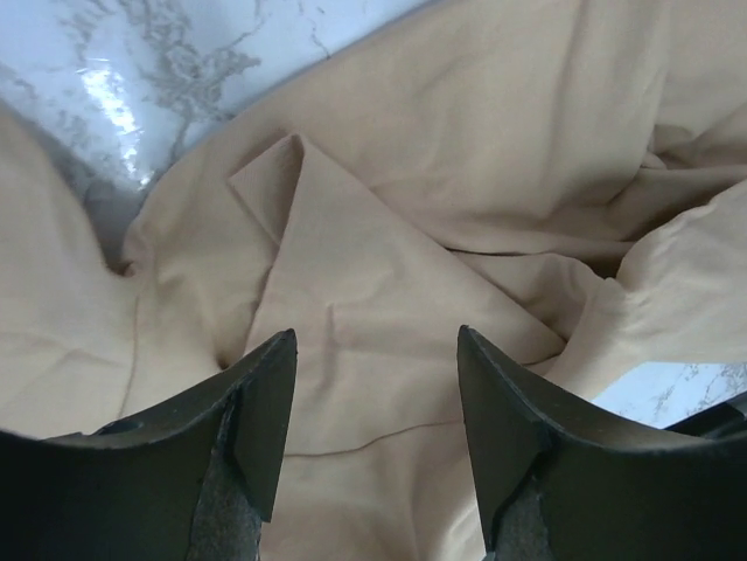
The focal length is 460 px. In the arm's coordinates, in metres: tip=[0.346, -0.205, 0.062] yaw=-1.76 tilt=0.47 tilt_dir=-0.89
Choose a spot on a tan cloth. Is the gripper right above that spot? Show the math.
Tan cloth: at (553, 140)
Where the gripper would land: (336, 267)
Error right in the image ≈ 0.097 m
Error up in the image ≈ 0.046 m
Image right, in the arm's axes = (cos(yaw), sin(yaw)) = (cos(-1.76), sin(-1.76)) = (-0.188, -0.982)
Image up, in the arm's axes = (-sin(yaw), cos(yaw)) = (0.982, -0.188)
Move = error right * image right + error up * image up = 0.097 * (-0.188, -0.982) + 0.046 * (0.982, -0.188) = (0.027, -0.104) m
Goal = tip + move = (0.346, -0.205) + (0.027, -0.104) = (0.373, -0.309) m
Length of the move = sqrt(0.027^2 + (-0.104)^2) = 0.107 m
Lined up (within 0.02 m)? 0.107 >= 0.02, so no
